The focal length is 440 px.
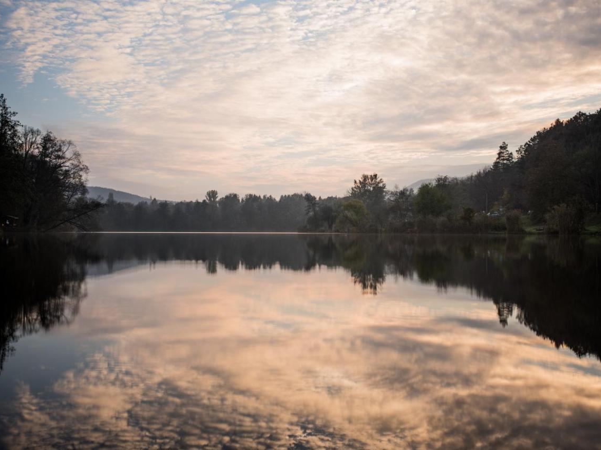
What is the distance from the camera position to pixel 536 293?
36.2ft

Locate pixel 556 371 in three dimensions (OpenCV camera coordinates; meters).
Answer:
(3.07, 1.76, 5.27)

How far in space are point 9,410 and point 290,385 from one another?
2.58 m

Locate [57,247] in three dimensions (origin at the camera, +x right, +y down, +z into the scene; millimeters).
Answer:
(-15507, 1442, 28238)

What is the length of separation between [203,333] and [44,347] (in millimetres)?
2165

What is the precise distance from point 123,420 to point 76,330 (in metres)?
3.75

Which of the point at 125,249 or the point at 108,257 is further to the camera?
the point at 125,249

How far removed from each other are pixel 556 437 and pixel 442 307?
227 inches

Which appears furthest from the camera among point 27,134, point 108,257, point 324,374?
point 27,134

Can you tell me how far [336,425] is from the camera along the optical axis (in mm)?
3779

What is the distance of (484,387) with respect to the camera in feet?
15.3

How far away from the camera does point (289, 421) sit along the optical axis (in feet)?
12.6

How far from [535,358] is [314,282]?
8081mm

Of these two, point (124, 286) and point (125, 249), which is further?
point (125, 249)

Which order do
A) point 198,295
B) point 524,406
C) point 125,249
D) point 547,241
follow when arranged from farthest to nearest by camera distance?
point 547,241
point 125,249
point 198,295
point 524,406

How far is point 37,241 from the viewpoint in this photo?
34650 millimetres

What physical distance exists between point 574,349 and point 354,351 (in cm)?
319

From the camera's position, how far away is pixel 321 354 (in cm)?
582

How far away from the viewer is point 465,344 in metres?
6.40

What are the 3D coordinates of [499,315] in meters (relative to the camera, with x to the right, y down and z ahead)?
(3.88, 1.77, 8.56)

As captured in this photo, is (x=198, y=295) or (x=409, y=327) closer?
(x=409, y=327)

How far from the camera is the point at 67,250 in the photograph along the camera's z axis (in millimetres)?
26121

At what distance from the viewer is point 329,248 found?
33522mm
